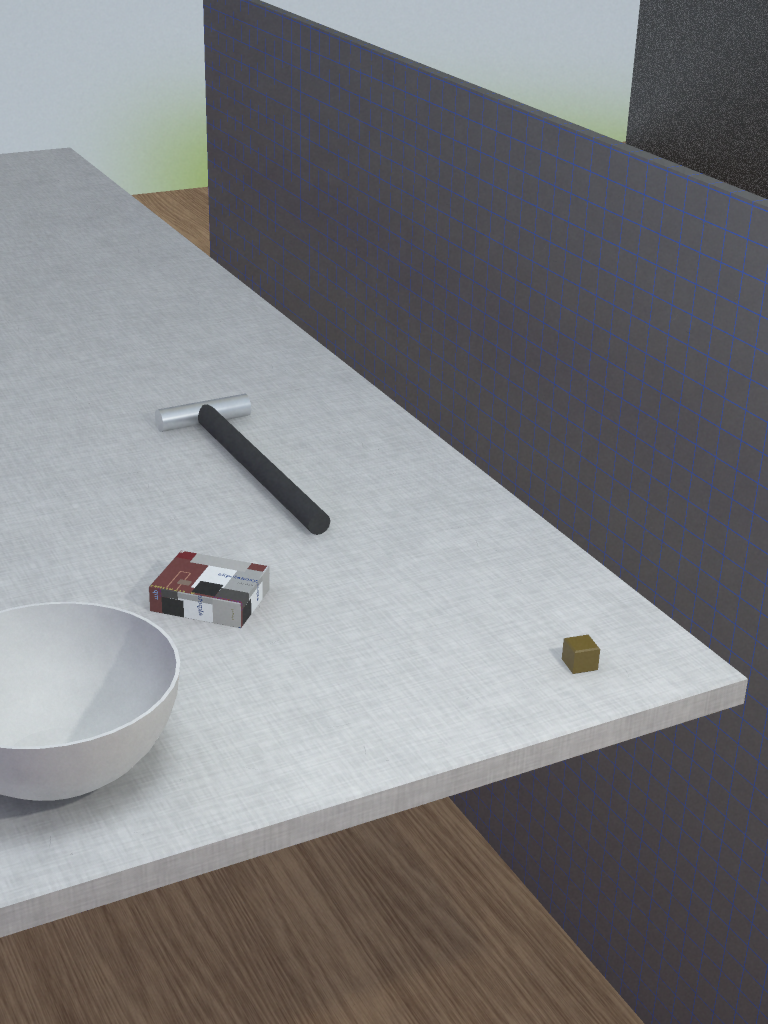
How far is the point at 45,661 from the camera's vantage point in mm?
1219

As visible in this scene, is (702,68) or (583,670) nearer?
(583,670)

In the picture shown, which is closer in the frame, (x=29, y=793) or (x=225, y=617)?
(x=29, y=793)

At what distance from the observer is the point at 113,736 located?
1060 mm

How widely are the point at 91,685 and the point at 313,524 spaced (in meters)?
0.352

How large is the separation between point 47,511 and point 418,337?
0.938 meters

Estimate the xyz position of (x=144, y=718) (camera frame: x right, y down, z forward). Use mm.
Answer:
(-174, 150, 1078)

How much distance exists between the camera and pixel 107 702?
1210mm

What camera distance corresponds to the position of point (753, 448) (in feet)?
5.479

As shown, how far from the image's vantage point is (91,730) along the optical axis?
119.8 centimetres

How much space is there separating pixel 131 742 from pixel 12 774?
8.6cm

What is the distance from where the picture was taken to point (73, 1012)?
2118 millimetres

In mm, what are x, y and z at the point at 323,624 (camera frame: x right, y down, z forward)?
(-55, 103, 1358)

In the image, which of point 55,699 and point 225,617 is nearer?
point 55,699

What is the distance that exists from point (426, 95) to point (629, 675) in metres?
1.160

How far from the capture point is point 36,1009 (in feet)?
6.960

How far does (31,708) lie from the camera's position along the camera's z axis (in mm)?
1207
